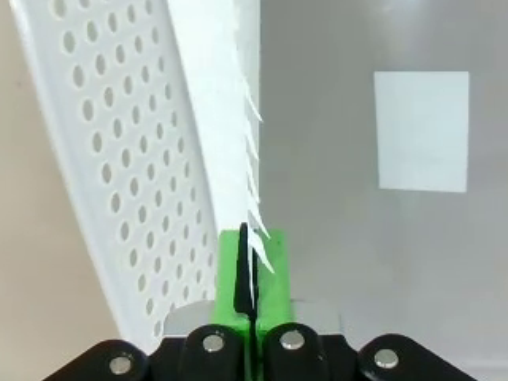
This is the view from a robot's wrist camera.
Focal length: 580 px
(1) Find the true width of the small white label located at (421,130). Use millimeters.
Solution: 36 mm.
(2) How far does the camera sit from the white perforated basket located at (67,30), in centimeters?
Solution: 17.9 cm.
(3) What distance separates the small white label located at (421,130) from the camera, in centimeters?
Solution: 21.5 cm.
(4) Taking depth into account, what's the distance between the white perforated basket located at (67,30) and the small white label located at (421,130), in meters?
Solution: 0.133 m.
